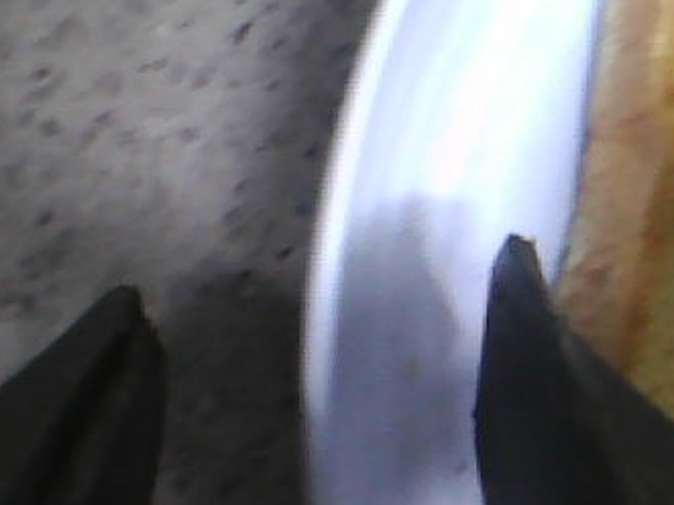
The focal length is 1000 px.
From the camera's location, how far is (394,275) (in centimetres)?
14.0

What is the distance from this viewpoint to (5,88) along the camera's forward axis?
0.428 feet

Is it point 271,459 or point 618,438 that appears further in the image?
point 271,459

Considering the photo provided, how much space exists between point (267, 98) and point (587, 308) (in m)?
0.057

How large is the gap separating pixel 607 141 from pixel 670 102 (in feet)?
0.037

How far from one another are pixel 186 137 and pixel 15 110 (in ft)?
0.076

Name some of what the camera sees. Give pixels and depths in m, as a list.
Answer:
- blue plate (426,231): 0.147 m

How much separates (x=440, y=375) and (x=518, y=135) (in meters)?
0.039

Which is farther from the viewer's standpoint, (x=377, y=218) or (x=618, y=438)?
(x=377, y=218)

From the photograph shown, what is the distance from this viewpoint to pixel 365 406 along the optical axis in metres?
0.138

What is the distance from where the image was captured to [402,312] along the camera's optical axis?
0.144 m

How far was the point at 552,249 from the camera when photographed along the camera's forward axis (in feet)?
0.523

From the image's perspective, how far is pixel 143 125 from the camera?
0.453ft

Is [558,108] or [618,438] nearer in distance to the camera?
[618,438]

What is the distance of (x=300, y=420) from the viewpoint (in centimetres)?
15.1

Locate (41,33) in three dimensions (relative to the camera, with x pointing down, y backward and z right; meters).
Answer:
(-0.029, -0.132, -0.040)

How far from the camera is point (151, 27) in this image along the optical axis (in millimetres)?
138

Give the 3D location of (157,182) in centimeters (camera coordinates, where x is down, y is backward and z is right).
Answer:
(-1.0, -13.9, -2.5)
